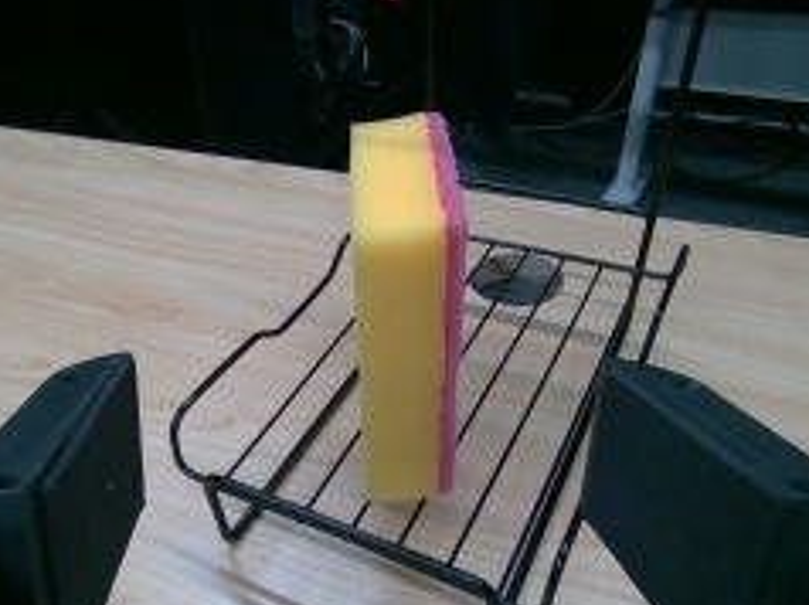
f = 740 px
<question>How wide is the sponge at pixel (409,212) from the gripper's point of view? I need it in centimeters.</question>
<answer>2.8</answer>
<question>What's the overall length of the sponge at pixel (409,212)? I need it in centimeters.</question>
<answer>12.6</answer>
<question>Quick one: depth of the sponge at pixel (409,212)? I need it in centimeters.</question>
<answer>19.1</answer>
